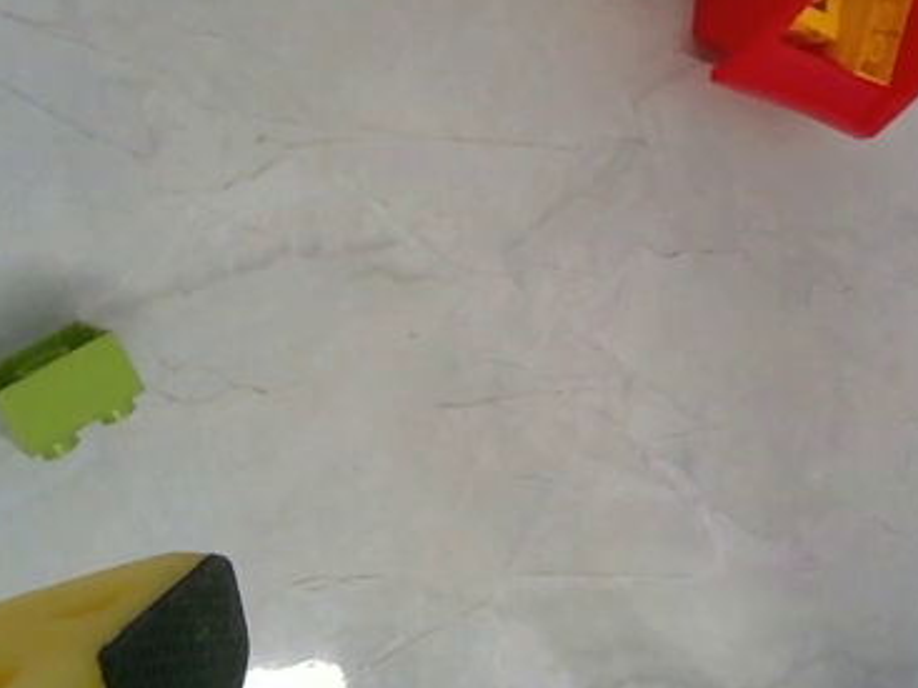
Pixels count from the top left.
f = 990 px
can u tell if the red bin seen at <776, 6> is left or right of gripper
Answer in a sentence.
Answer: Relative to the gripper, the red bin seen at <776, 6> is on the right.
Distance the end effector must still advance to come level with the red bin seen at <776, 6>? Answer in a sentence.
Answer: In the pointing direction, the distance still to close between the jaws and the red bin seen at <776, 6> is 0.332 meters.
